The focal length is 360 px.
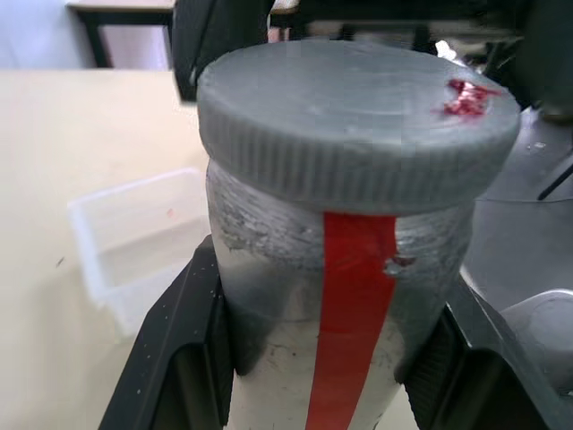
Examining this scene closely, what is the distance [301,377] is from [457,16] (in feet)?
0.323

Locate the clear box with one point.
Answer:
[135, 241]

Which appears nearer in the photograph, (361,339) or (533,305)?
(361,339)

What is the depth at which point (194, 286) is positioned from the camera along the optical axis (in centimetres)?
6.7

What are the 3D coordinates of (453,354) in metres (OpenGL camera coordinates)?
(0.029, -0.024, -0.060)

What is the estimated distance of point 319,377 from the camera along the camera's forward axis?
0.064 meters

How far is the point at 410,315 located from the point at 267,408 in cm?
3.8

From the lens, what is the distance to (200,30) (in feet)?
0.203

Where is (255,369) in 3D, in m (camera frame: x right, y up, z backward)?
(-0.006, -0.030, -0.069)

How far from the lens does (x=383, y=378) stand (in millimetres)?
67

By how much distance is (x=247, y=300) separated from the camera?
0.199 ft

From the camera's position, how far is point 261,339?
0.063 m

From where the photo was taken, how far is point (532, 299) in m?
0.390

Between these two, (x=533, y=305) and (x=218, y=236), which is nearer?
(x=218, y=236)

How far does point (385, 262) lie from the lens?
5.4 cm

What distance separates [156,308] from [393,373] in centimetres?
4.6
